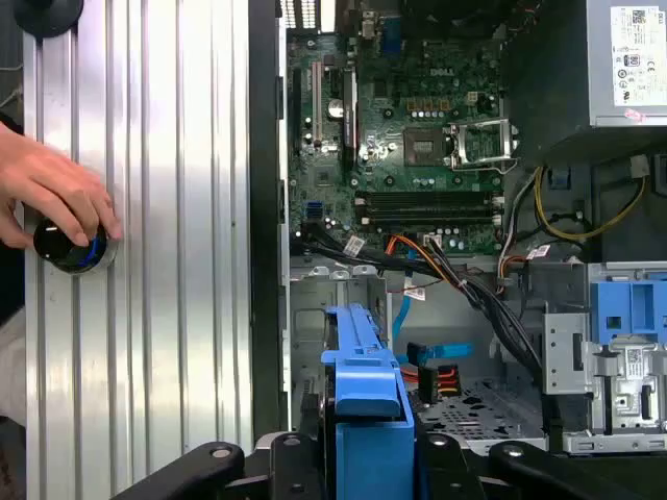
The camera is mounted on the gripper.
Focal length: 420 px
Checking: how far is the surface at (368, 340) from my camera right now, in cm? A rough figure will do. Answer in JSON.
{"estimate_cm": 16}
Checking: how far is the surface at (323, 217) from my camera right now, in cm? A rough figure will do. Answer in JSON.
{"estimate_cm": 45}
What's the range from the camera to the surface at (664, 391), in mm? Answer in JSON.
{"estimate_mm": 314}
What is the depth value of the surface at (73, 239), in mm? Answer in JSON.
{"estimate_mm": 403}
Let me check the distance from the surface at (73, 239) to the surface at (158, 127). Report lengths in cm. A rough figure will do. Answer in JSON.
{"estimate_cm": 15}
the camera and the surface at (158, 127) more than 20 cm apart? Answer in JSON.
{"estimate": true}
